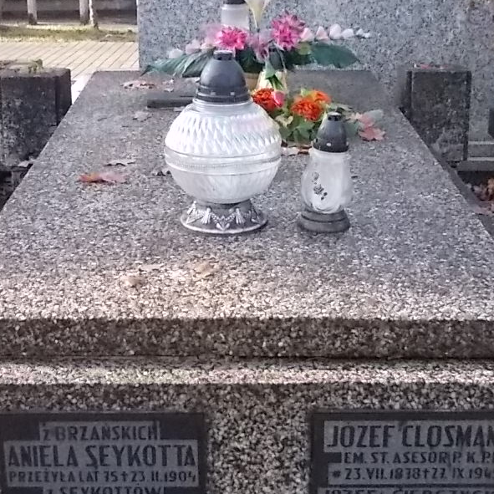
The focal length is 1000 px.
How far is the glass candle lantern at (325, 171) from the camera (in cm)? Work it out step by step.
Edges: (331, 109), (323, 233)
Physical size: about 23.5 cm
Apparent size = sqrt((331 - 323)^2 + (233 - 109)^2) = 124 px
Depth = focal length * physical size / apparent size = 1000 * 23.5 / 124 = 189.5 cm
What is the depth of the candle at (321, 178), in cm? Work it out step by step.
Edges: (330, 110), (323, 233)
Physical size: about 23.4 cm
Apparent size = sqrt((330 - 323)^2 + (233 - 110)^2) = 123 px
Depth = focal length * physical size / apparent size = 1000 * 23.4 / 123 = 190.2 cm
